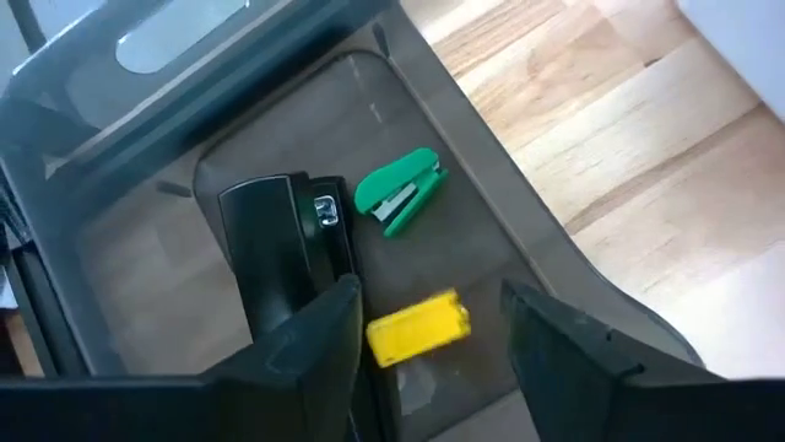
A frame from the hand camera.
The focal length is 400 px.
the grey bin at (123, 184) left or right of hand = left
fingertip-to-black stapler at (276, 251) displacement = left by 5.0 cm, up by 0.2 cm, forward by 2.4 cm
fingers to the grey bin at (123, 184) forward along the gripper's axis = 10.4 cm
hand-cam up/down offset from the gripper axis to the grey bin at (123, 184) = up by 0.5 cm
